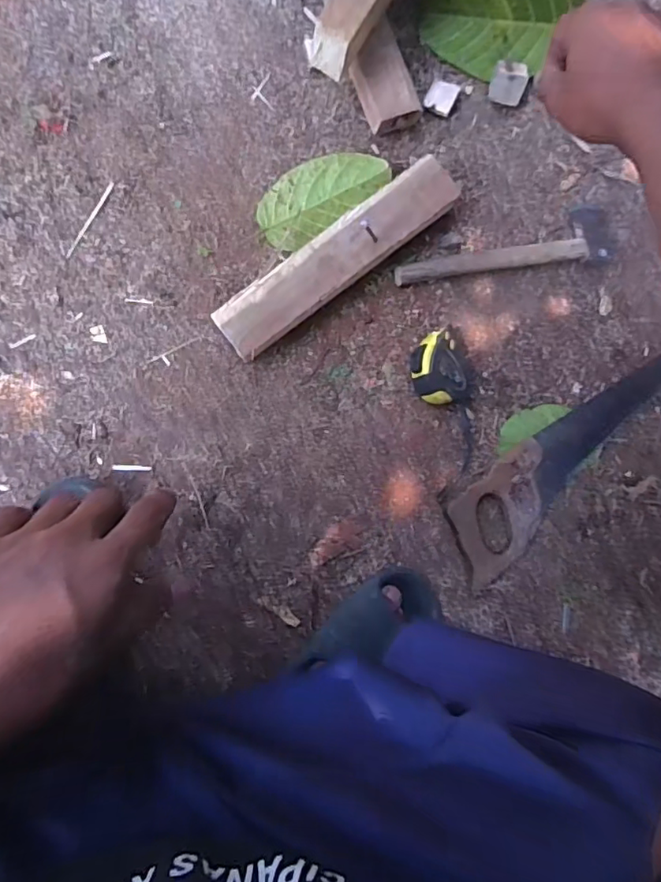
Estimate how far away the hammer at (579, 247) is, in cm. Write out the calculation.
Edge pixels: (394, 270), (615, 243)
Actual size across the view ≈ 26.2 cm
Size in pixels = √((615 − 394)² + (270 − 243)²) = 223 px
Focal length ≈ 560 px
Distance = focal length × actual size ÷ size in pixels = 560 × 26.2 ÷ 223 = 65.8 cm
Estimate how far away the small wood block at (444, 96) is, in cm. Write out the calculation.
Edge pixels: (452, 83), (436, 115)
Actual size across the view ≈ 4.2 cm
Size in pixels = √((452 − 436)² + (115 − 83)²) = 36 px
Distance = focal length × actual size ÷ size in pixels = 560 × 4.2 ÷ 36 = 65.3 cm
